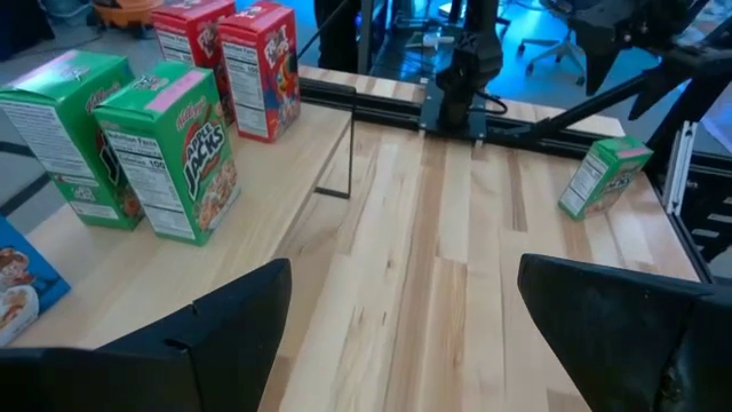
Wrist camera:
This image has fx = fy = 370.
Which direction on screen, down or up, brings the red box at (257, 30) to the green box at (619, 155)?
[A] down [B] up
Answer: [A]
The green box at (619, 155) stays put; if you carried the red box at (257, 30) there, would you move it right or left across the image?
[A] left [B] right
Answer: [B]
Is the green box at (619, 155) a place that the red box at (257, 30) reaches by moving closer to the camera or farther from the camera?
[A] closer [B] farther
Answer: [B]
